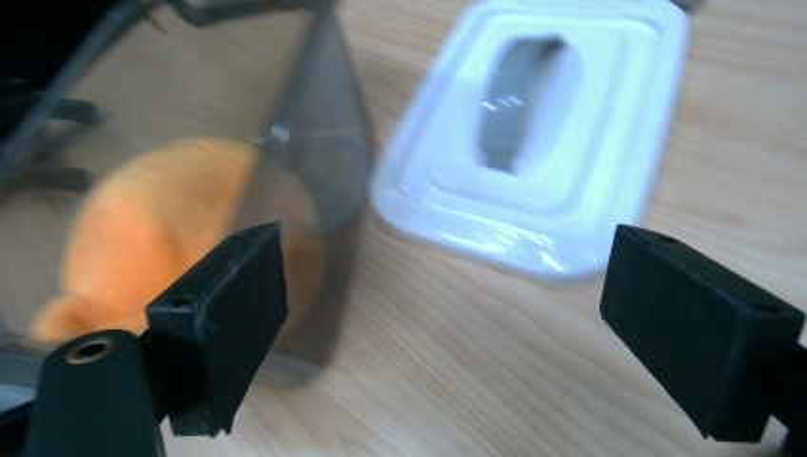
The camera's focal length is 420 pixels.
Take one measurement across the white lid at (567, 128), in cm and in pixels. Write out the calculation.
Real size ≈ 18.0 cm
Edge pixels: (425, 81), (660, 159)
Apparent size = √((660 − 425)² + (159 − 81)²) = 248 px
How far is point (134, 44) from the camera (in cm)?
51.0
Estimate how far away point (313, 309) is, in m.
0.263
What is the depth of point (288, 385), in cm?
24.6
